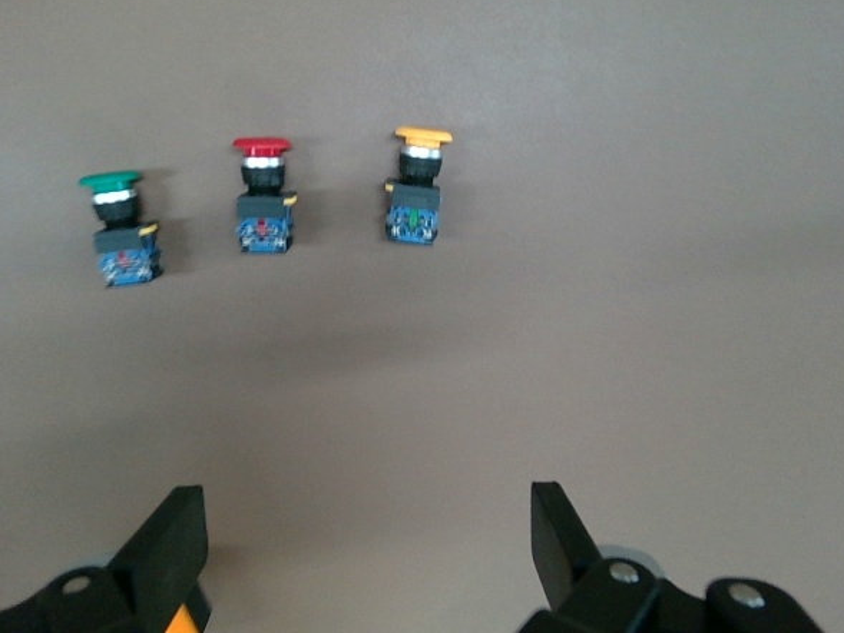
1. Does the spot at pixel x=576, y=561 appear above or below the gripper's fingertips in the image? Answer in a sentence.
The spot at pixel x=576, y=561 appears below the gripper's fingertips in the image.
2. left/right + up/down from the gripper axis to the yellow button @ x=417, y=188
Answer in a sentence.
The in-plane displacement from the gripper axis to the yellow button @ x=417, y=188 amounts to 0.9 in right and 4.1 in up.
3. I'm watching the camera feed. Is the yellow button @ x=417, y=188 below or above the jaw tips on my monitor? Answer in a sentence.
In the camera image, the yellow button @ x=417, y=188 is above the jaw tips.
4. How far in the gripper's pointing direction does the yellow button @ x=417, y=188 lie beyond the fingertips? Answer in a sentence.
The forward distance from the fingertips along the gripper's axis to the yellow button @ x=417, y=188 is 9.1 in.
